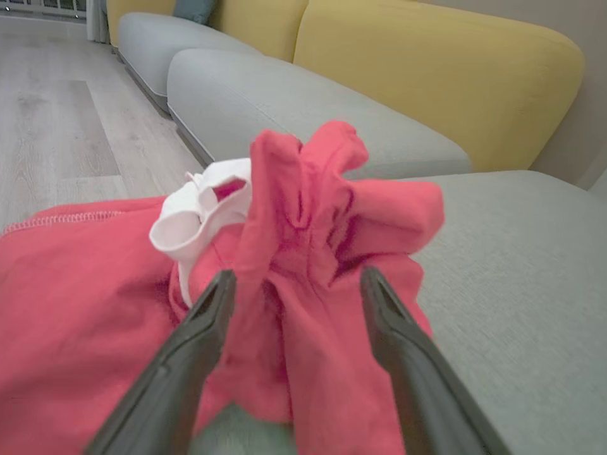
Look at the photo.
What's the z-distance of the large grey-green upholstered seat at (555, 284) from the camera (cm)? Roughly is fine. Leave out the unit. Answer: 36
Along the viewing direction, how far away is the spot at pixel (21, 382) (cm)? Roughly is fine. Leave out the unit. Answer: 14
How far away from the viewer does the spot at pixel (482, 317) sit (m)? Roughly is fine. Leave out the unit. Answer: 0.29
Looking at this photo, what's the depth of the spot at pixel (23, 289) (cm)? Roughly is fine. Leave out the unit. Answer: 16
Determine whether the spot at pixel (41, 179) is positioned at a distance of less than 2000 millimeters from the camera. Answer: Yes.
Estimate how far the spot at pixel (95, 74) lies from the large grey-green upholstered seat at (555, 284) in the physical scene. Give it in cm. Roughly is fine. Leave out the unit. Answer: 249
